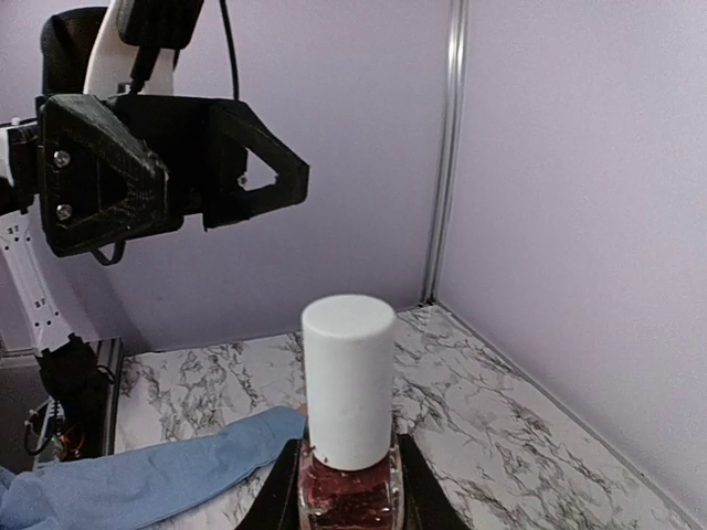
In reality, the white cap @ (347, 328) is 16 mm wide.
